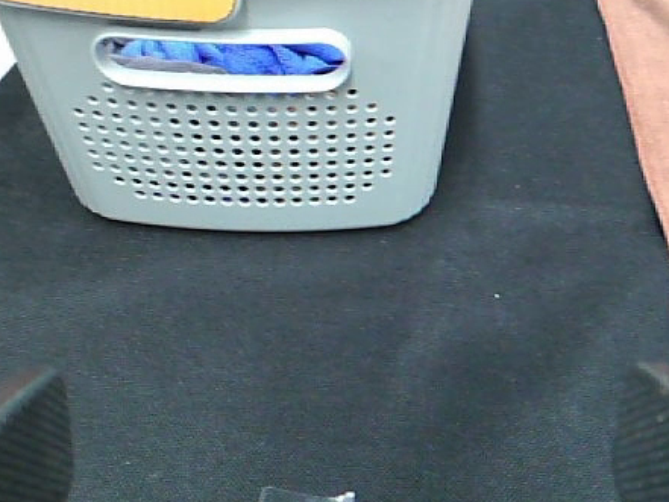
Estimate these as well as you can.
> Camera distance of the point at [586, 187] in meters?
0.497
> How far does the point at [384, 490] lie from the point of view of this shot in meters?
0.374
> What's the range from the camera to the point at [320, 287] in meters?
0.451
